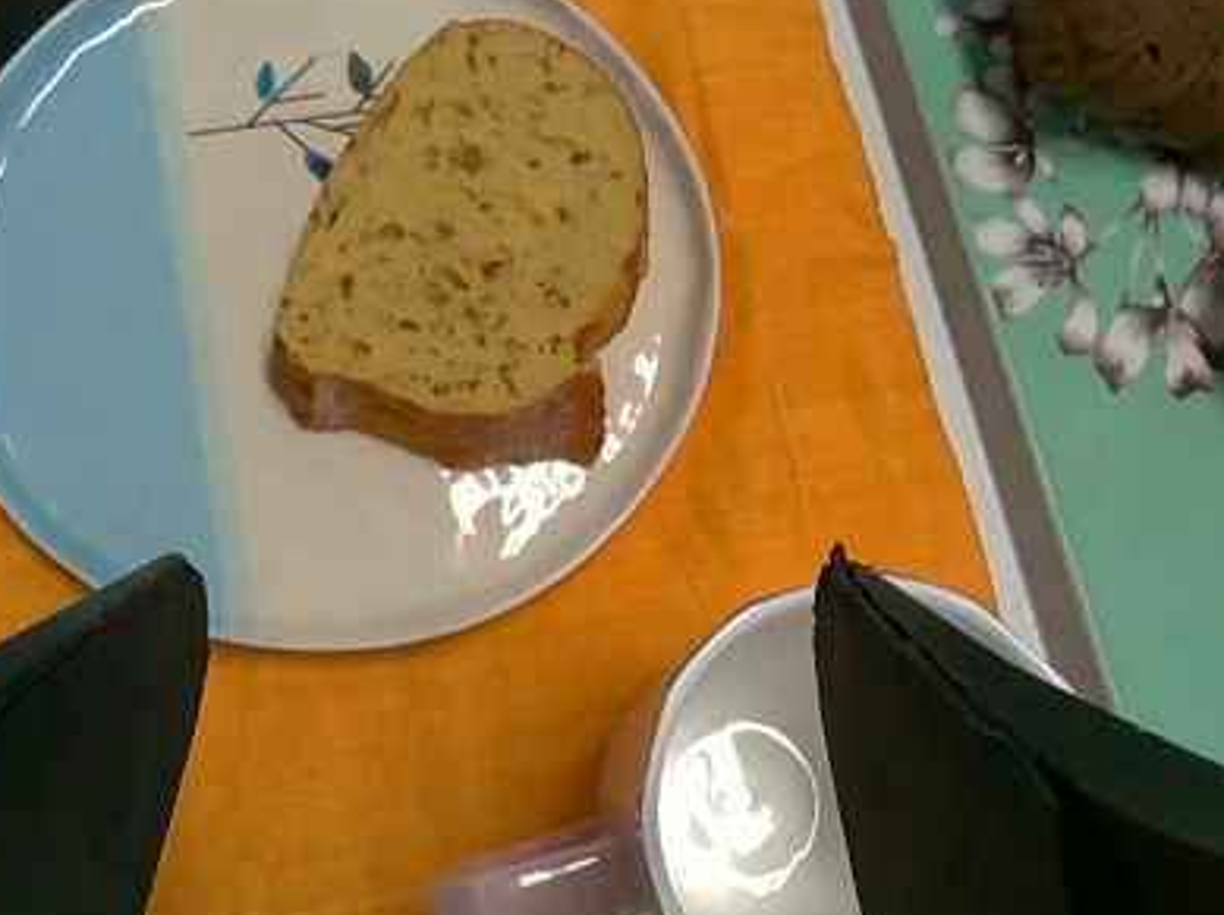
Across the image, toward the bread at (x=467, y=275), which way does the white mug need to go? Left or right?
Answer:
left
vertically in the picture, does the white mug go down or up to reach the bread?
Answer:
up
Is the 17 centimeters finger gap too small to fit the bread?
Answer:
no
